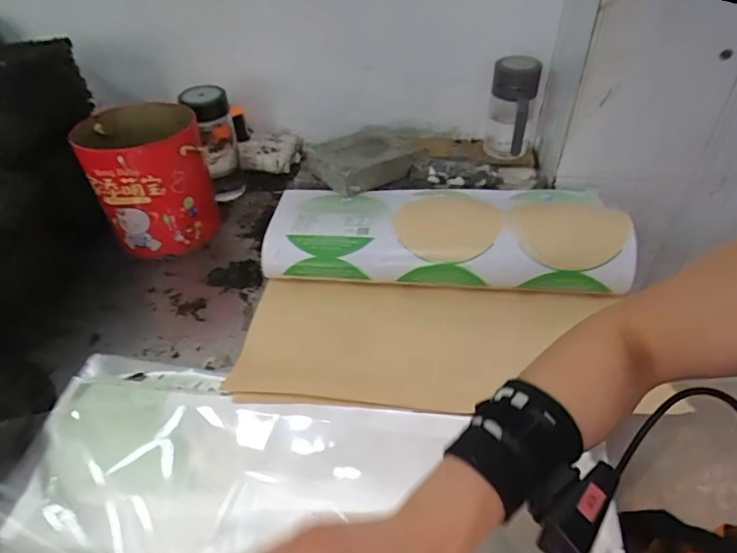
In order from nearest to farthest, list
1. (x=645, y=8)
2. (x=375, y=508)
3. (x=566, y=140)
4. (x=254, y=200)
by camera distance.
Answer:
1. (x=375, y=508)
2. (x=645, y=8)
3. (x=566, y=140)
4. (x=254, y=200)

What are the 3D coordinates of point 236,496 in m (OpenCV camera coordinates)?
(-0.136, 0.227, 0.514)

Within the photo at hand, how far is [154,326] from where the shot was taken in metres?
0.669

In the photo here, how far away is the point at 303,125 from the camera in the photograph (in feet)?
3.832

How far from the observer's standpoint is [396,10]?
55.9 centimetres

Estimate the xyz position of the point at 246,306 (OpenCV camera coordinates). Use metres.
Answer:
(-0.171, 0.043, 0.699)

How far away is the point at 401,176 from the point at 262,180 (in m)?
0.270

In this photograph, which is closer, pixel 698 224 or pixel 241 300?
pixel 241 300

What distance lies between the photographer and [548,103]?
911 mm

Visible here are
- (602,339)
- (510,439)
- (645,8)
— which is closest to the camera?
(510,439)

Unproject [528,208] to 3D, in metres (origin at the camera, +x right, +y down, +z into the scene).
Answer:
(0.244, -0.104, 0.759)

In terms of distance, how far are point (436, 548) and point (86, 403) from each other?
427 millimetres

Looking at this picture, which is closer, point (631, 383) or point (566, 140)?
point (631, 383)

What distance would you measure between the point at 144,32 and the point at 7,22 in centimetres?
25.6

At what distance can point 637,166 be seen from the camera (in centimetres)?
80.9

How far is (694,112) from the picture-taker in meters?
0.766

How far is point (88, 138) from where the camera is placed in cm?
73.7

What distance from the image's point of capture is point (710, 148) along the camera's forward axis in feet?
2.439

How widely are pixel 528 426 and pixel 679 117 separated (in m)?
0.671

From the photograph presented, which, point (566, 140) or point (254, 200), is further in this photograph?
point (254, 200)

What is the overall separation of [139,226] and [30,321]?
0.188m

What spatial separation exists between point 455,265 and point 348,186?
0.233 metres

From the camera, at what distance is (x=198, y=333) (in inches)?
25.93
